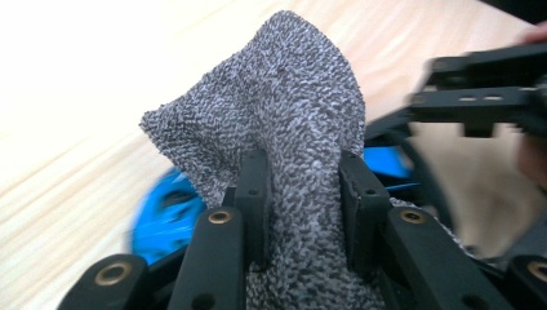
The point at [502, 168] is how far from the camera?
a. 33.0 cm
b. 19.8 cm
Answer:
b
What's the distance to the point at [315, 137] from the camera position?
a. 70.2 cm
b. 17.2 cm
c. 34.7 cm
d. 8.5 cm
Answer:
d
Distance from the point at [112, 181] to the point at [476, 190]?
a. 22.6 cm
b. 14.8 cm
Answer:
a
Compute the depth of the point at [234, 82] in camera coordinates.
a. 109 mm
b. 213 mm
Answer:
a
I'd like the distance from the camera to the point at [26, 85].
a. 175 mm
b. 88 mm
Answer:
a
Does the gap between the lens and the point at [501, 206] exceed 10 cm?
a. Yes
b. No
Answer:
a
